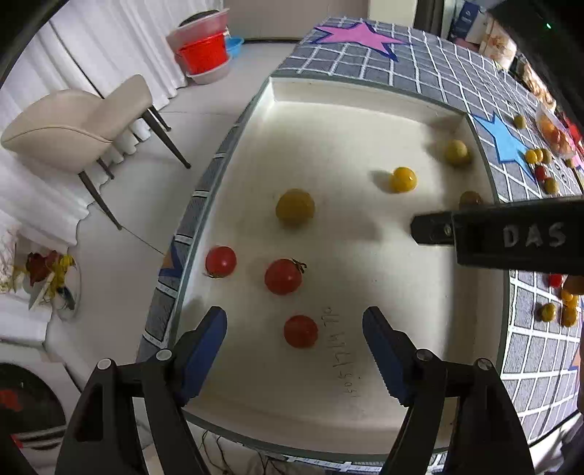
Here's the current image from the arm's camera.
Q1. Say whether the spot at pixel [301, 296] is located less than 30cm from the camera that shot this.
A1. yes

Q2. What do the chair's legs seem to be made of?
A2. dark metal

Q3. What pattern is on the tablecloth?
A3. a grid of light lines

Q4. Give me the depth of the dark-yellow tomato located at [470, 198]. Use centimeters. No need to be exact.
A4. 14

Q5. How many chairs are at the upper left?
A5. There is one chair.

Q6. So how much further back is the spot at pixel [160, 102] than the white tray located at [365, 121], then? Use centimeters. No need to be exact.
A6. 88

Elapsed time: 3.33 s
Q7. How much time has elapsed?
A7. 3.33 s

